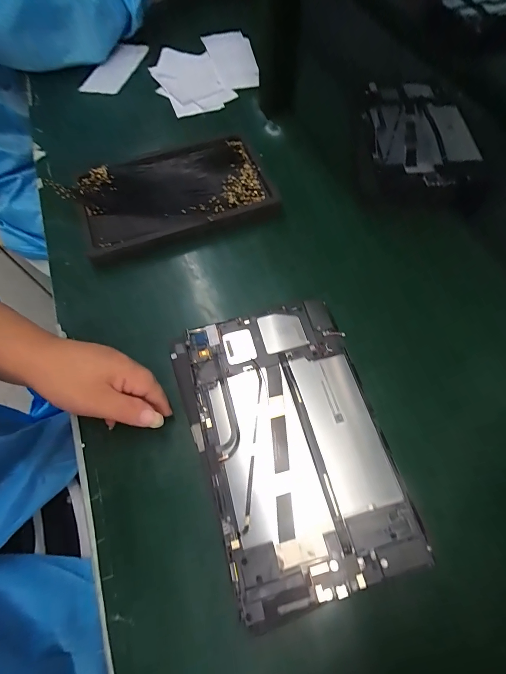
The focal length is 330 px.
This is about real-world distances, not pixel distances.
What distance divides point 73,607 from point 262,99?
2.189 ft

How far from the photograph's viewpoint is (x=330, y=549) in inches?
9.71

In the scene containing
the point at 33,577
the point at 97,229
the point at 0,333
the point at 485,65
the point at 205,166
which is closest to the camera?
the point at 33,577

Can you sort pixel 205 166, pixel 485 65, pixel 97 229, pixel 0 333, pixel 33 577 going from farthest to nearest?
pixel 485 65 → pixel 205 166 → pixel 97 229 → pixel 0 333 → pixel 33 577

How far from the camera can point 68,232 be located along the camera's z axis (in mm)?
413

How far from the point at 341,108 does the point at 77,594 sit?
0.67 metres

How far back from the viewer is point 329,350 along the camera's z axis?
0.32m

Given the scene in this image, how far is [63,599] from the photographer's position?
0.25 meters

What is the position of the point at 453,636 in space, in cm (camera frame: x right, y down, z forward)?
(14.8, 22.2, 24.1)

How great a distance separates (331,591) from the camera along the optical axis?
235 millimetres

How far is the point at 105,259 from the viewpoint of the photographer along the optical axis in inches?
15.48

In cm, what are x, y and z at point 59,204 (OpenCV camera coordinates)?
(-25.0, -17.1, 42.1)

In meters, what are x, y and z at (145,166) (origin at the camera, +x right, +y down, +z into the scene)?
(-0.147, -0.234, 0.448)

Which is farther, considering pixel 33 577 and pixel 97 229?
pixel 97 229

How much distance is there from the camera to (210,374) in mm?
310

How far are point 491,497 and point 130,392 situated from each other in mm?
323

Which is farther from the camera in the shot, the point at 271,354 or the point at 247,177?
the point at 247,177

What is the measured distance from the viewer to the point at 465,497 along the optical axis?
28.8 centimetres

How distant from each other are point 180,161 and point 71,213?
0.16 metres

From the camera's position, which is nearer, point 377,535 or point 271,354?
point 377,535

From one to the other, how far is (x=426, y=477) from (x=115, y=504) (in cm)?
28.6

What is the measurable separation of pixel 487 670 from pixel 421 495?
113mm

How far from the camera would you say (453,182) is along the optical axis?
411 millimetres
